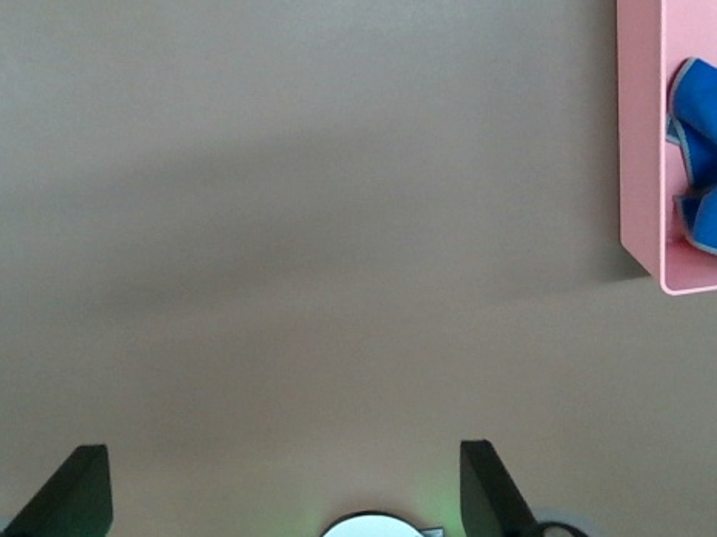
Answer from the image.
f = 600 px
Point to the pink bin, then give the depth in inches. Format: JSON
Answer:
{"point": [639, 94], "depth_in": 21.1}
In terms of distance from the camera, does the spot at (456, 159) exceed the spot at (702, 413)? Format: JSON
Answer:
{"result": false}
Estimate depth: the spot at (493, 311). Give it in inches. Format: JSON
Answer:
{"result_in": 26.1}
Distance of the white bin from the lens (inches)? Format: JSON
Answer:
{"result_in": null}
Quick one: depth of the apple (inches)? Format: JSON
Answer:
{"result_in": null}
